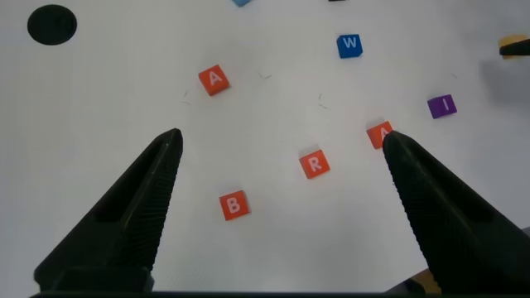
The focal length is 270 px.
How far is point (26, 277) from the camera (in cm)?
29.2
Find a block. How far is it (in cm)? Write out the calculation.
Pixel: (212, 77)
Edge pixels: (208, 69), (220, 91)
Apparent size = √((220 − 208)² + (91 − 69)²) = 25 px
Physical size ≈ 3.2 cm
Distance from the camera = focal length × physical size ÷ apparent size = 270 × 3.2 ÷ 25 = 34.6 cm
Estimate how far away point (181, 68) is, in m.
0.360
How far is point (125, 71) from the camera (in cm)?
34.9
